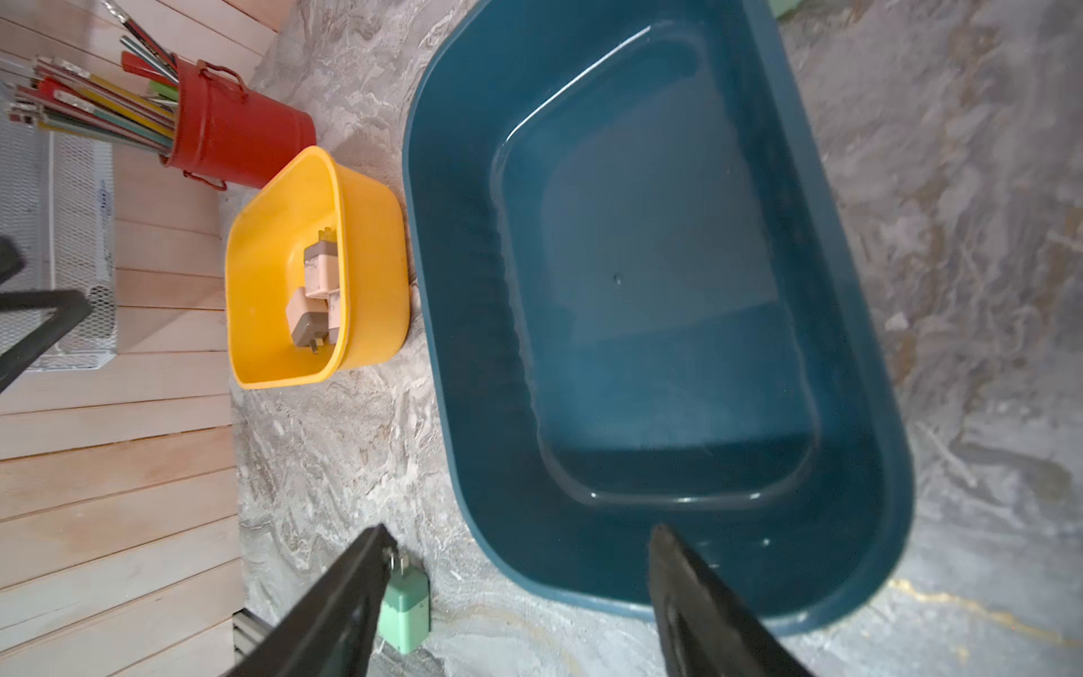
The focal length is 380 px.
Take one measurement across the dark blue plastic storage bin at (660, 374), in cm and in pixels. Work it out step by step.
Real size ≈ 16.8 cm
Edge pixels: (431, 351), (857, 280)
Apparent size = √((857 − 431)² + (351 − 280)²) = 432 px
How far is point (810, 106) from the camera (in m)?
0.152
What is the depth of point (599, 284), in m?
0.211
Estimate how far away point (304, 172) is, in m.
0.306
